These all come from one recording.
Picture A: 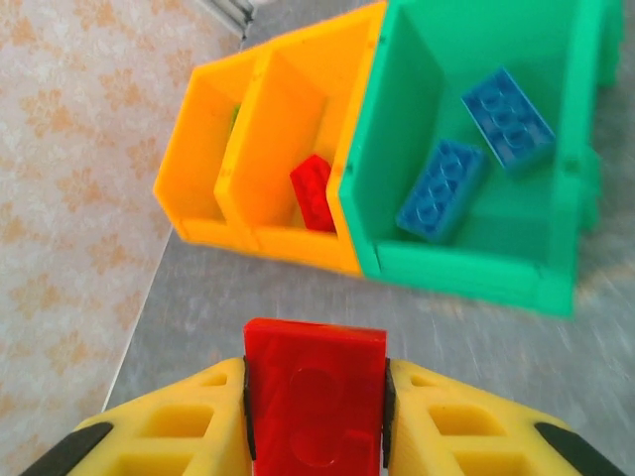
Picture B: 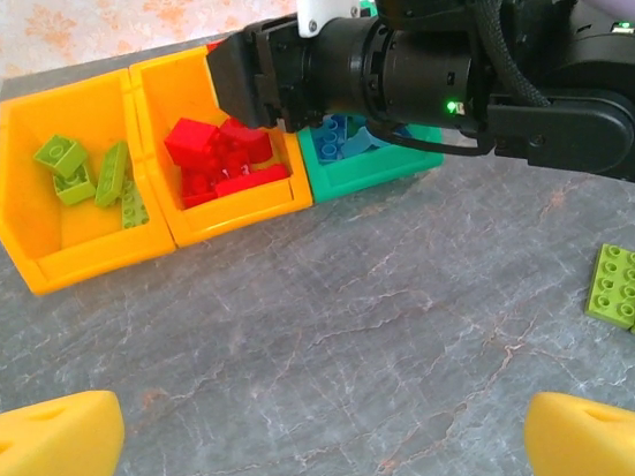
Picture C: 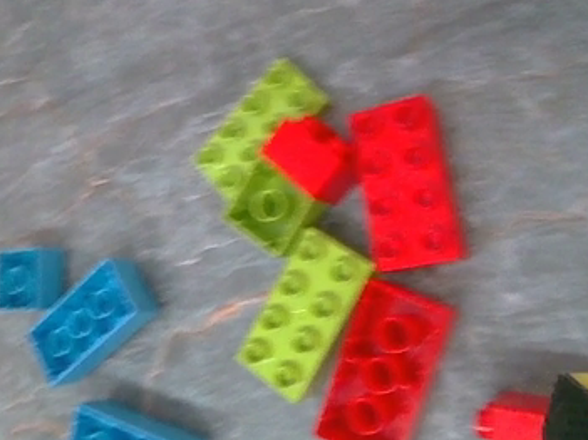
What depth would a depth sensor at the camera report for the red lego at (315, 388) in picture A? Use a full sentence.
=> In camera coordinates, the red lego at (315, 388) in picture A has a depth of 84 millimetres.
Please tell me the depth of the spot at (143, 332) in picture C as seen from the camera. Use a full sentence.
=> From the lens, the spot at (143, 332) in picture C is about 323 millimetres away.
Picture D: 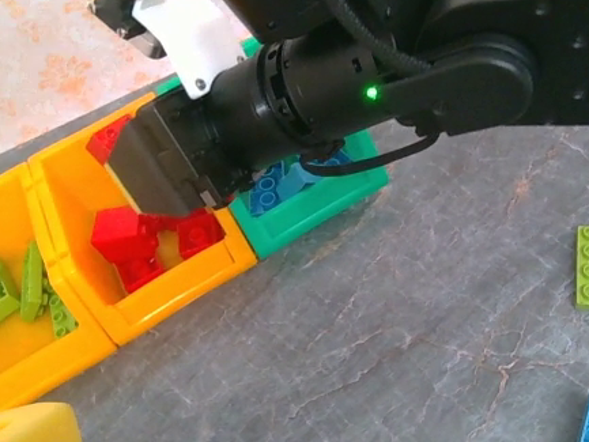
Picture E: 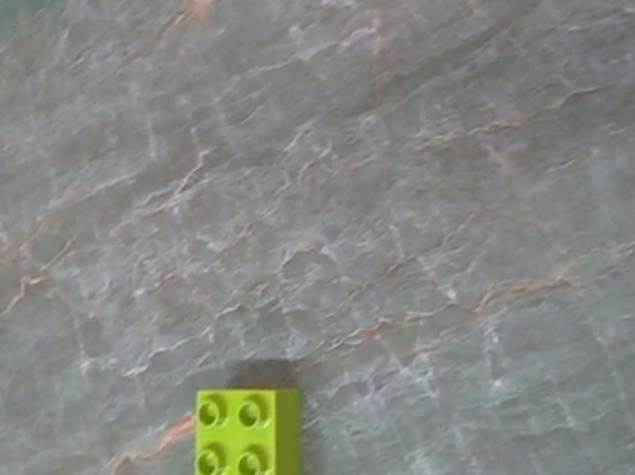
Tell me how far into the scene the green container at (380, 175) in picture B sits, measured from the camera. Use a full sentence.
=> The camera is separated from the green container at (380, 175) in picture B by 390 millimetres.
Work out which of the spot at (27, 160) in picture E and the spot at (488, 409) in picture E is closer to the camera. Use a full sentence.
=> In the comparison between the spot at (27, 160) in picture E and the spot at (488, 409) in picture E, the closer to the camera is the spot at (488, 409) in picture E.
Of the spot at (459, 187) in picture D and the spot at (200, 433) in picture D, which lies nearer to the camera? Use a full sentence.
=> For the spot at (459, 187) in picture D versus the spot at (200, 433) in picture D, closer to the camera is the spot at (200, 433) in picture D.
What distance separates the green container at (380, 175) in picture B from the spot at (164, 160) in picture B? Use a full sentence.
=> The distance from the green container at (380, 175) in picture B to the spot at (164, 160) in picture B is 183 millimetres.
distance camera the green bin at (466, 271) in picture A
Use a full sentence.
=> The depth of the green bin at (466, 271) in picture A is 206 millimetres.
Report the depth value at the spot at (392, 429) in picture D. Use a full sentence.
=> The spot at (392, 429) in picture D is at a depth of 342 millimetres.
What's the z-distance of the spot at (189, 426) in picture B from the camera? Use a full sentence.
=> Along the camera's viewing axis, the spot at (189, 426) in picture B is 327 millimetres out.
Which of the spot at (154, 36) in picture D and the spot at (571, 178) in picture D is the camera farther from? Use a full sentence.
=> Between the spot at (154, 36) in picture D and the spot at (571, 178) in picture D, the greater distance from the camera belongs to the spot at (571, 178) in picture D.
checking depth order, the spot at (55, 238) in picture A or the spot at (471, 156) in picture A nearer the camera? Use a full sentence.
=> In the depth comparison of the spot at (55, 238) in picture A and the spot at (471, 156) in picture A, the closer one is the spot at (471, 156) in picture A.
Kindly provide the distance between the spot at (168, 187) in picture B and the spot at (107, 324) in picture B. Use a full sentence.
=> The segment joining the spot at (168, 187) in picture B and the spot at (107, 324) in picture B has a length of 127 millimetres.
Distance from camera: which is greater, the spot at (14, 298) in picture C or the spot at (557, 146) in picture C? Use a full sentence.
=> Of the spot at (14, 298) in picture C and the spot at (557, 146) in picture C, the one with the larger depth is the spot at (14, 298) in picture C.
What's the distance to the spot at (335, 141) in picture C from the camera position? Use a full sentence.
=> From the lens, the spot at (335, 141) in picture C is about 262 millimetres away.
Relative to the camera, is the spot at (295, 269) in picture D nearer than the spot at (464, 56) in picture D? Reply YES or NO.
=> NO
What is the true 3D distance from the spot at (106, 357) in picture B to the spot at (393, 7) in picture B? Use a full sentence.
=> Measured in 3D, the distance from the spot at (106, 357) in picture B to the spot at (393, 7) in picture B is 325 millimetres.
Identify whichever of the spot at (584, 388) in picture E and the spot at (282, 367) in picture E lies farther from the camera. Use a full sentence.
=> Of the spot at (584, 388) in picture E and the spot at (282, 367) in picture E, the one with the larger depth is the spot at (282, 367) in picture E.
